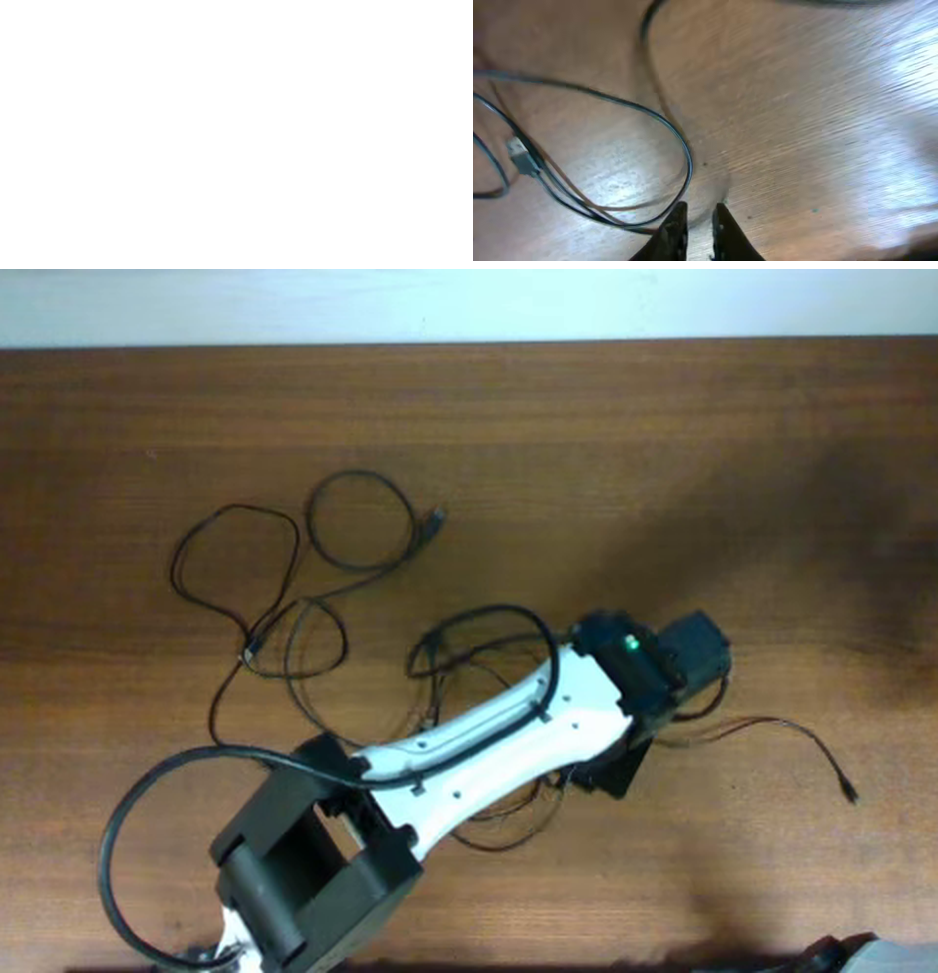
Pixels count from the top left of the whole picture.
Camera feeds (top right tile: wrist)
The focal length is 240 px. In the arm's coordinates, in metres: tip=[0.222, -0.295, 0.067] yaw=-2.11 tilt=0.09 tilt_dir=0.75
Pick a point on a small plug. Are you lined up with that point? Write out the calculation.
Small plug: at (523, 155)
Spot straight below the gripper: (714, 135)
Error right in the image: about -0.150 m
Error up in the image: about -0.027 m
Image right, in the arm's axes = (cos(yaw), sin(yaw)) = (cos(-2.11), sin(-2.11)) = (-0.513, -0.858)
Image up, in the arm's axes = (-sin(yaw), cos(yaw)) = (0.858, -0.513)
Move = error right * image right + error up * image up = -0.150 * (-0.513, -0.858) + (-0.027) * (0.858, -0.513) = (0.054, 0.143) m
New position = tip + move = (0.222, -0.295) + (0.054, 0.143) = (0.276, -0.152) m
Distance to move = sqrt(0.054^2 + 0.143^2) = 0.153 m
Lined up (within 0.02 m)? 0.153 >= 0.02, so no
